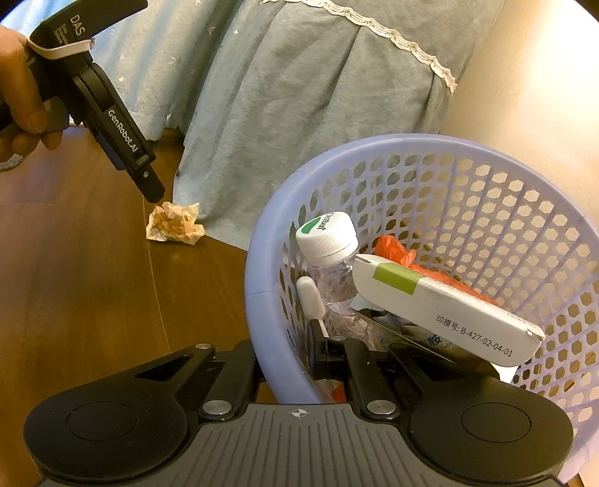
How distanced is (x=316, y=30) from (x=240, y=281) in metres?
0.344

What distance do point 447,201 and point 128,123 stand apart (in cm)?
22.9

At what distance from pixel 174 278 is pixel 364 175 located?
9.17 inches

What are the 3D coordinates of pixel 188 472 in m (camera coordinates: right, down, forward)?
(-0.019, 0.036, 0.034)

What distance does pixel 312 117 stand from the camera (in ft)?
1.113

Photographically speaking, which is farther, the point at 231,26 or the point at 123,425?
the point at 231,26

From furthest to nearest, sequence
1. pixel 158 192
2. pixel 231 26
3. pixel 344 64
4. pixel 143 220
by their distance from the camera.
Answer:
pixel 231 26, pixel 143 220, pixel 344 64, pixel 158 192

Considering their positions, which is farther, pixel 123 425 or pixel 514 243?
pixel 514 243

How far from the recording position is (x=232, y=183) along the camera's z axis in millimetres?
371

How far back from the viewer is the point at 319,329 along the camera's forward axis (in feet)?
0.361

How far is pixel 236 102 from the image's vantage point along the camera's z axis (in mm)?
315

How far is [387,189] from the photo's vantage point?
0.616 ft

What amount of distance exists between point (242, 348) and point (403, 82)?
14.29 inches

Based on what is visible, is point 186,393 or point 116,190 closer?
point 186,393

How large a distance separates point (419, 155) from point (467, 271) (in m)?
0.108

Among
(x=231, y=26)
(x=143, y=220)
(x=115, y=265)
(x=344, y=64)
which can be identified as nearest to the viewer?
(x=115, y=265)

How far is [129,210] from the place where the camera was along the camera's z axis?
347mm

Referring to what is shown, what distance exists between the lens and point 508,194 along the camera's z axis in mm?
160

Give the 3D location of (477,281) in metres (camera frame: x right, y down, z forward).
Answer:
(0.153, 0.020, 0.206)

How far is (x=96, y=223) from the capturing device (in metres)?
0.294

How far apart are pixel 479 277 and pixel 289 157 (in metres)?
0.281

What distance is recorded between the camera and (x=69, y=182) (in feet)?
1.055

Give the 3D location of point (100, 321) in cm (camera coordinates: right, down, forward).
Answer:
(-18.2, 5.8, 20.6)
